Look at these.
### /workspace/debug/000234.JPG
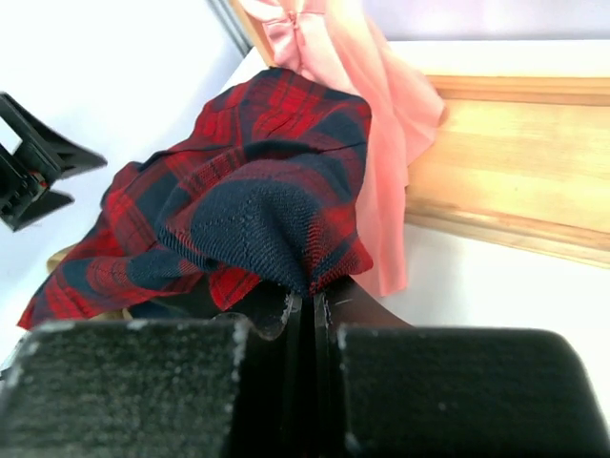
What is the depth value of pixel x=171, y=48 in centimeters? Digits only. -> 78.2
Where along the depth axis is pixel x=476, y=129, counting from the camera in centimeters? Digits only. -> 54.0
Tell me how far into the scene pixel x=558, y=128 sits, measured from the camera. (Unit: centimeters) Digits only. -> 48.3
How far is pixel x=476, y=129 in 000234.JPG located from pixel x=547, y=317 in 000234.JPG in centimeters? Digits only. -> 28.6
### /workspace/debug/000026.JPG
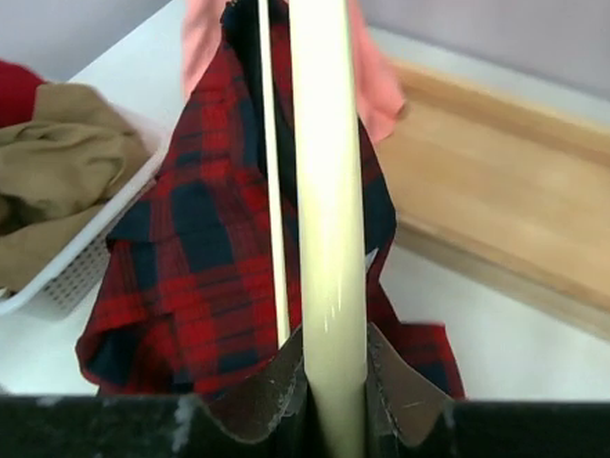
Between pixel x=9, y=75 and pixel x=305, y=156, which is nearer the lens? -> pixel x=305, y=156
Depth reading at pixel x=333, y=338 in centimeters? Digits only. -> 10.1
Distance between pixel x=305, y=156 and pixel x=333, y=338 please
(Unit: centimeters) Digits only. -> 3.5
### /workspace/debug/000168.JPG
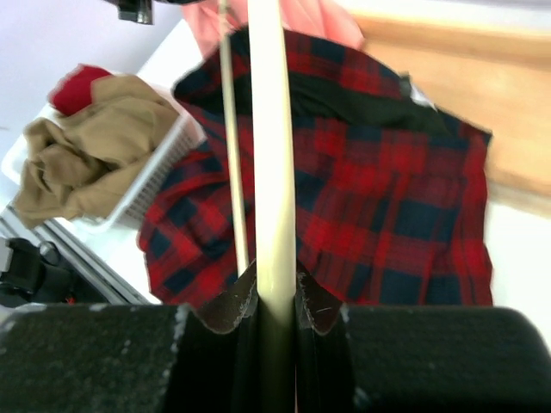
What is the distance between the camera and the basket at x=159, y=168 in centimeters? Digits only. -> 50.6
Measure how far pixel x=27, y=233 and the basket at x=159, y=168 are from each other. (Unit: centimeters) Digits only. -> 38.3
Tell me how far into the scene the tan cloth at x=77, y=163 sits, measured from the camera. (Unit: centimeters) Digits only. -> 47.6
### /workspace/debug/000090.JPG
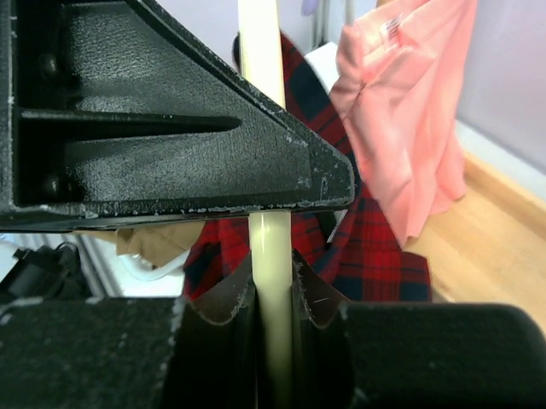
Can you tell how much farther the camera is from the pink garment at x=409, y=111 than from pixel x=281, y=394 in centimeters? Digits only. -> 32.3
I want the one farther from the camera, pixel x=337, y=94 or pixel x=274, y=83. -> pixel x=337, y=94
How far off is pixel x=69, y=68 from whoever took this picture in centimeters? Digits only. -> 8.5
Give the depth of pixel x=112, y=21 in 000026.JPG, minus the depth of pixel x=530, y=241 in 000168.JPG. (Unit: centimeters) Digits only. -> 55.5
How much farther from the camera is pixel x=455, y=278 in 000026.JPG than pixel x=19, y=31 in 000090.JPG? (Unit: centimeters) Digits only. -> 48.1
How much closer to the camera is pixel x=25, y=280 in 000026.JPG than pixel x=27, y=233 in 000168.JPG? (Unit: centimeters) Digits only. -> 13.4
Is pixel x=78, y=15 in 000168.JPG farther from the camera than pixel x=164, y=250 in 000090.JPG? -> yes
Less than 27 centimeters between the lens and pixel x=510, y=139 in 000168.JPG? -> no
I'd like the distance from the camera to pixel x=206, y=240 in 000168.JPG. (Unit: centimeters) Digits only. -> 46.9
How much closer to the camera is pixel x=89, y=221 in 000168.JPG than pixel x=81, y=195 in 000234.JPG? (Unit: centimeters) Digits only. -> 22.5
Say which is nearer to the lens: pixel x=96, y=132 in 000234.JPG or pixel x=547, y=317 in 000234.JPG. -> pixel x=547, y=317 in 000234.JPG
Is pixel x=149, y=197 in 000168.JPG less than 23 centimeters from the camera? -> no
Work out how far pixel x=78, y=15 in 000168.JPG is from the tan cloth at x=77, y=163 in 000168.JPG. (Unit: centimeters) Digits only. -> 43.5
